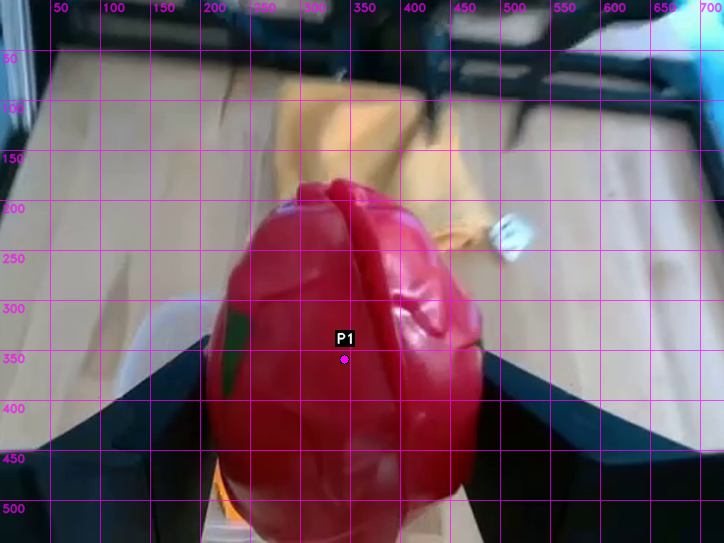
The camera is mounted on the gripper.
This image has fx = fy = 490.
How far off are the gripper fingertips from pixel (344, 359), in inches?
1.5 inches.

